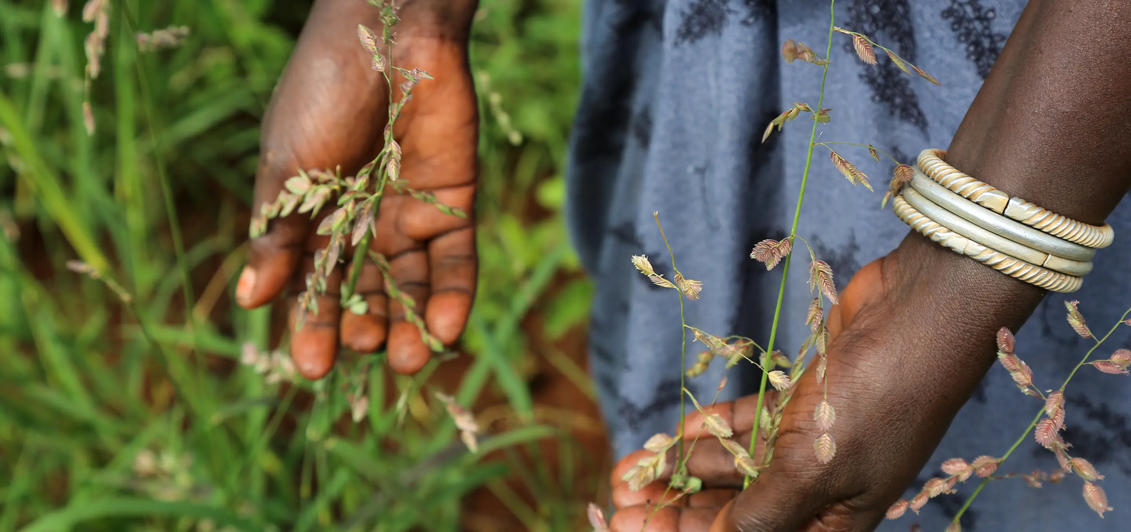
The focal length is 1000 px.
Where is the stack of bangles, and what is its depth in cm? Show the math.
Pixel: (999, 226)
Edge pixels: (904, 185), (1089, 265)
Size in pixels = sqrt((1089 - 904)^2 + (265 - 185)^2) = 202 px
True size ≈ 6.7 cm
Depth = focal length * true size / size in pixels = 1000 * 6.7 / 202 = 33.2 cm
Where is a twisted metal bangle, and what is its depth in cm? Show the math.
Pixel: (1011, 203)
Edge pixels: (919, 163), (1108, 244)
Size in pixels = sqrt((1108 - 919)^2 + (244 - 163)^2) = 206 px
True size ≈ 6.8 cm
Depth = focal length * true size / size in pixels = 1000 * 6.8 / 206 = 33.0 cm
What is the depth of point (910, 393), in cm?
34.2
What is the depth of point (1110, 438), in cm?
43.4
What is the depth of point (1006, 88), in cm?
33.2
